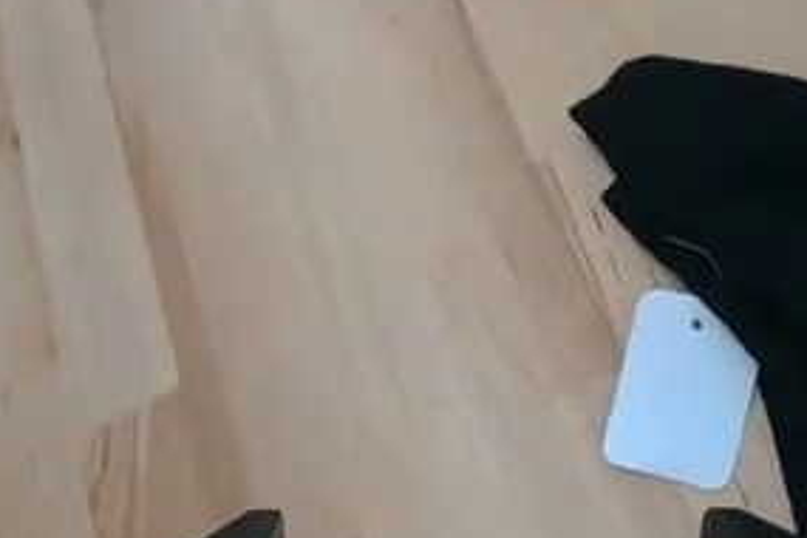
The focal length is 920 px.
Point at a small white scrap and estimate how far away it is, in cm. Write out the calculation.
Pixel: (680, 395)
Edge pixels: (662, 480), (706, 307)
Size in pixels = √((706 − 662)² + (480 − 307)²) = 179 px
Real size ≈ 5.0 cm
Depth = focal length × real size / size in pixels = 920 × 5.0 / 179 = 25.7 cm
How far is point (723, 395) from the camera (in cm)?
25.1
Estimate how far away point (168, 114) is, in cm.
35.5
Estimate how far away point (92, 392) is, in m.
0.34
